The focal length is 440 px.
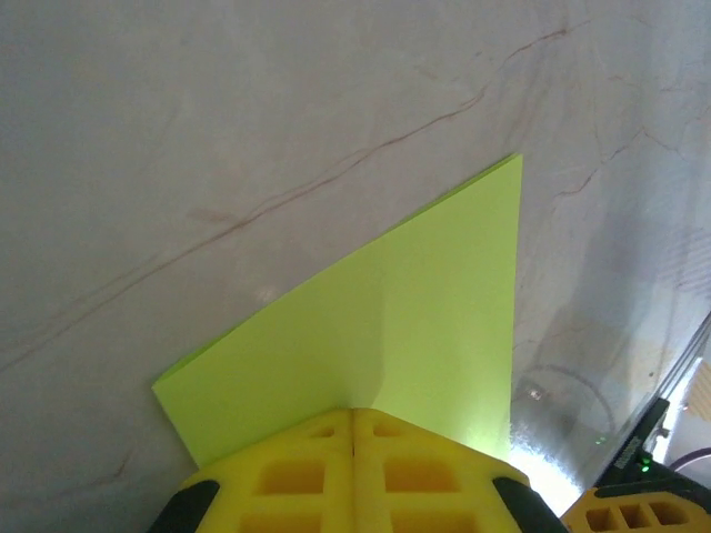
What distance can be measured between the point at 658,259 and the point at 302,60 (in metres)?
0.259

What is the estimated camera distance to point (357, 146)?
0.073 m

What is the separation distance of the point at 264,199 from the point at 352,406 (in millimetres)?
51

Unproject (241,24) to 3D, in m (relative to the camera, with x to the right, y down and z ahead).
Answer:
(-0.014, -0.031, 0.055)

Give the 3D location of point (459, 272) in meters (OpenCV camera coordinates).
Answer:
(0.027, 0.001, 0.106)

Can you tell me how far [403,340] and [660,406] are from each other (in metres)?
0.438

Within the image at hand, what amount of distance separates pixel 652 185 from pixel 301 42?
197 millimetres

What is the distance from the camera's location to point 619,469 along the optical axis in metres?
0.346

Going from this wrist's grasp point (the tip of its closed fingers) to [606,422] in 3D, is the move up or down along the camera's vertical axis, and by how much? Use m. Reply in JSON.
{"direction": "down", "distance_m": 0.065}

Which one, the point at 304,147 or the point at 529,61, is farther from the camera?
the point at 529,61

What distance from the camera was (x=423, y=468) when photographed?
0.071m

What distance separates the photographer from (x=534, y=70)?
0.103 m

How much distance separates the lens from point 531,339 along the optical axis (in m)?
0.151

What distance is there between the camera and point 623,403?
30.3cm

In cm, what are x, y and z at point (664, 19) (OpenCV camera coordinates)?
(10.7, -8.4, 14.6)

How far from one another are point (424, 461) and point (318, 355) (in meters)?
0.026

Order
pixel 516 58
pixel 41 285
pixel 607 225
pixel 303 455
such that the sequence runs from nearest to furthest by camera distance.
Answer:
pixel 41 285 → pixel 303 455 → pixel 516 58 → pixel 607 225

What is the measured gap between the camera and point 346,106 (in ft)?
0.227

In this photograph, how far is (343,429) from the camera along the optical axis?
7.9 centimetres

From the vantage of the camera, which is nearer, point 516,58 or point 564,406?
point 516,58

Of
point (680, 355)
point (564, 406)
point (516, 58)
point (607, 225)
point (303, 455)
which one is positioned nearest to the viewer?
point (303, 455)

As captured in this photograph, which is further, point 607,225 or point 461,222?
point 607,225

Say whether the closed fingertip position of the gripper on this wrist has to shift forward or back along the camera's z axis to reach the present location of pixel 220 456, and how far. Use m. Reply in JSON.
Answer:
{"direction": "back", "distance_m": 0.020}

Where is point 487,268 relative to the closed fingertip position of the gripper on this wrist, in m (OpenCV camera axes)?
(0.035, -0.035, 0.022)

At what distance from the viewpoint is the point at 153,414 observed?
63 mm

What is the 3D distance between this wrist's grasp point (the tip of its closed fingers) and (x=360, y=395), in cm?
0.8

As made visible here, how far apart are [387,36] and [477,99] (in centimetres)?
2.9
